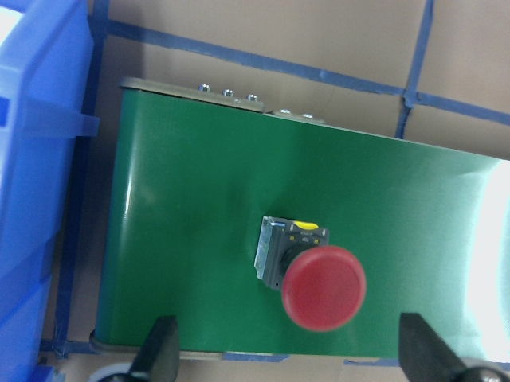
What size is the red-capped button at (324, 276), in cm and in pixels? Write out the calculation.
True span ≈ 4.1 cm
Opposite edges: (324, 246), (324, 331)
Span in pixels = 331 − 246 = 85 px
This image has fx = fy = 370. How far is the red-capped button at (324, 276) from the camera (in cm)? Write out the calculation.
Distance = focal length × true span ÷ span in pixels = 370 × 4.1 ÷ 85 = 17.8 cm
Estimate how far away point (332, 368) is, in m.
0.33
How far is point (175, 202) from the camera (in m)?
0.21
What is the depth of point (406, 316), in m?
0.14
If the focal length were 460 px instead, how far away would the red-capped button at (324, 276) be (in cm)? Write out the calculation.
Distance = focal length × true span ÷ span in pixels = 460 × 4.1 ÷ 85 = 22.2 cm
